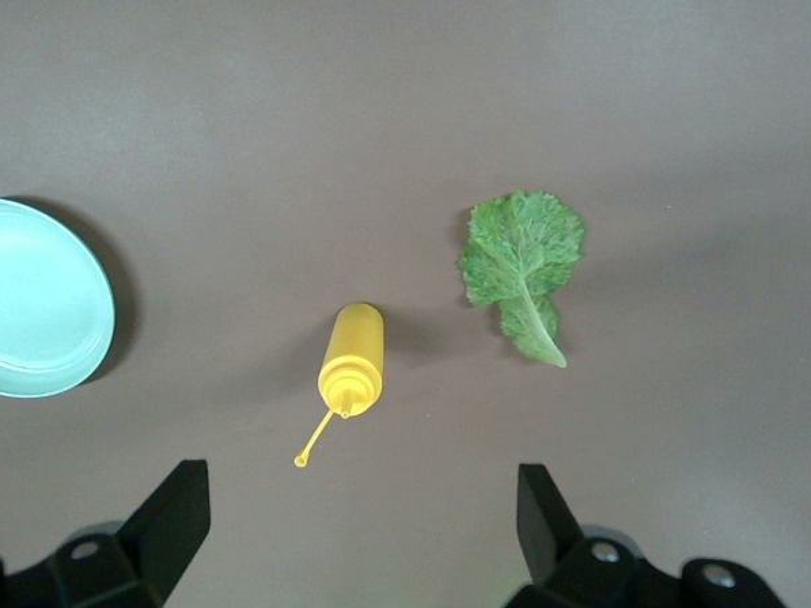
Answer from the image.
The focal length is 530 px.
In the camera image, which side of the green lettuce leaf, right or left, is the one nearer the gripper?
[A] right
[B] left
[B]
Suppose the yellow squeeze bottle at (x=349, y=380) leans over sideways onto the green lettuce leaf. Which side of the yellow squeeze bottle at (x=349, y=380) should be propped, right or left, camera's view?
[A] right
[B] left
[A]
